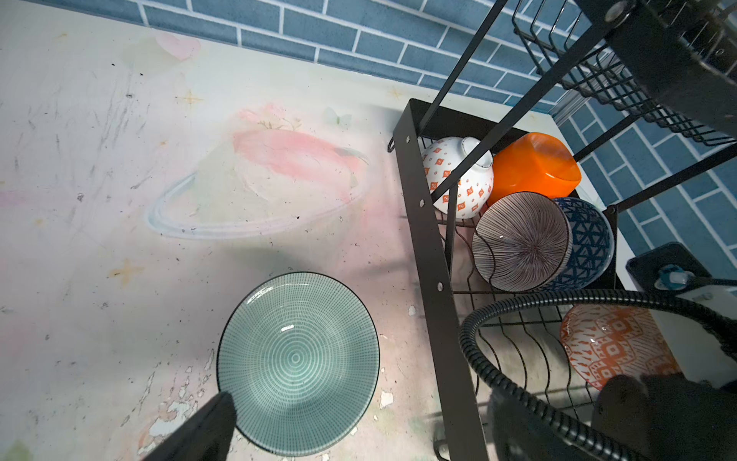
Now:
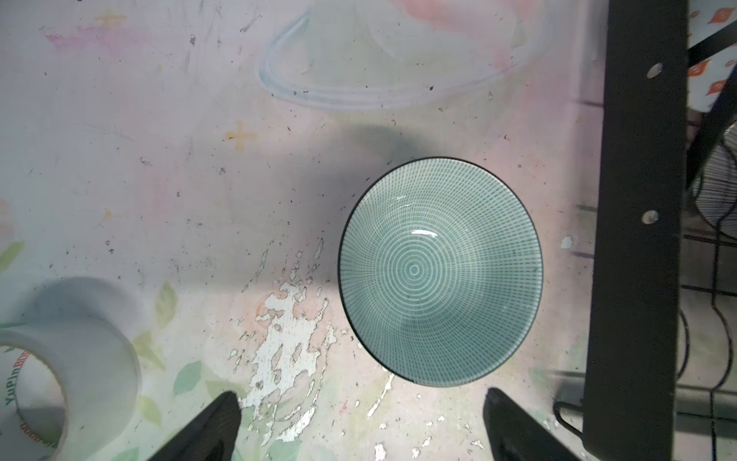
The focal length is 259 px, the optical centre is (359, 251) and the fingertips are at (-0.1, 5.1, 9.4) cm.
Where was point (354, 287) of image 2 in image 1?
[236, 385]
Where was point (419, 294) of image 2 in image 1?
[302, 378]
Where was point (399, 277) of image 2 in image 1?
[283, 367]
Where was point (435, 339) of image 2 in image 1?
[316, 414]
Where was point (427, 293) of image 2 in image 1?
[308, 375]
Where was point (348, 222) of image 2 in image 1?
[224, 332]
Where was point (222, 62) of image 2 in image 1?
[110, 213]
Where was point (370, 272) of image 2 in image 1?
[254, 369]
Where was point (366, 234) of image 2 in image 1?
[247, 337]
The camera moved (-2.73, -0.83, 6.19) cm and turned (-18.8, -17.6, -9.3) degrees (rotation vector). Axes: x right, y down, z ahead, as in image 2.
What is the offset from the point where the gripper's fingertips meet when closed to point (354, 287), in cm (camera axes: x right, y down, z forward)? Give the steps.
Match in image 1: (236, 385)
Lens distortion: small
Corrected for the turn = (236, 385) rotated by (18.8, 17.6, 9.3) degrees = (320, 271)
Disparity in x = 320 - 354 = -34 px
Pixels from centre = 320 - 359 = -39 px
Depth = (focal length * move right - pixels from centre * move ahead) / disparity = (259 * (-2.73) - (-39) * 6.19) / (-34) = (-707.07 - (-241.41)) / (-34) = -465.66 / (-34) = 13.7 cm
Right of the camera = (x - centre x) * depth / focal length = (354 - 359) * 13.7 / 259 = -0.3 cm
Down from the camera = (y - centre y) * depth / focal length = (287 - 251) * 13.7 / 259 = 1.9 cm
Offset = (right, down, depth) - fingertips = (-0.3, 1.9, 13.7) - (-0.1, 5.1, 9.4) = (-0.2, -3.2, 4.3) cm
Between the fingers? no
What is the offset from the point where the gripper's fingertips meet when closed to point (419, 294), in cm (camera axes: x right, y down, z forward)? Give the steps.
Match in image 1: (302, 378)
Lens distortion: small
Corrected for the turn = (302, 378) rotated by (18.8, 17.6, 9.3) degrees = (373, 279)
Disparity in x = 373 - 419 = -46 px
Pixels from centre = 373 - 359 = 14 px
Depth = (focal length * move right - pixels from centre * move ahead) / disparity = (259 * (-2.73) - 14 * 6.19) / (-46) = (-707.07 - 86.66) / (-46) = -793.73 / (-46) = 17.3 cm
Right of the camera ~ 4.0 cm
Down from the camera ~ 2.7 cm
Offset = (right, down, depth) - fingertips = (4.0, 2.7, 17.3) - (-0.1, 5.1, 9.4) = (4.1, -2.4, 7.9) cm
Between the fingers? no
